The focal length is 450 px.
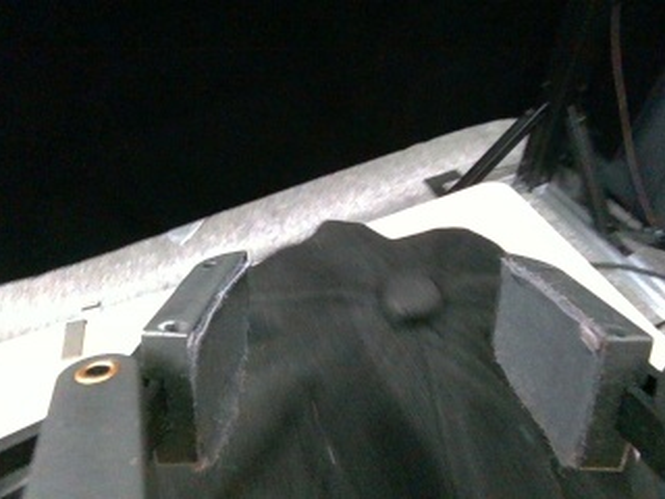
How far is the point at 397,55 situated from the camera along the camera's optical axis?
113.2cm

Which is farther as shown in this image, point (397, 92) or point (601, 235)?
point (601, 235)

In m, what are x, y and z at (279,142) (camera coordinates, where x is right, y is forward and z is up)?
(-0.137, 1.164, 0.276)

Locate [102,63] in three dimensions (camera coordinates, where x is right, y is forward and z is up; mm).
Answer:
(-438, 851, 355)

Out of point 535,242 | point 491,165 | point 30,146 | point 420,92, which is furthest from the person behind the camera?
point 491,165

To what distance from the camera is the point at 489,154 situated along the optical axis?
144.6 centimetres

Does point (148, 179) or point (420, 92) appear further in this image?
point (420, 92)

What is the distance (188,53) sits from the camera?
0.909 metres

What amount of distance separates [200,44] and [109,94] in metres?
0.209

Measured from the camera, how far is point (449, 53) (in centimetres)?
119.5

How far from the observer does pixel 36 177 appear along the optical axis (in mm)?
951

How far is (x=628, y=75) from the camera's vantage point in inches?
49.06

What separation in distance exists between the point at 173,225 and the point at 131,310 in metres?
0.772

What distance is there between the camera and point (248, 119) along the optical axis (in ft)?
3.540

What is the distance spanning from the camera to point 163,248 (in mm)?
1203

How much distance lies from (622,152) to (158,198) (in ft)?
4.323

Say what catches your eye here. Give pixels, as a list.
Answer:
- cap [377, 396]

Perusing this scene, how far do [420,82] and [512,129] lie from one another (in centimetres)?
37.9
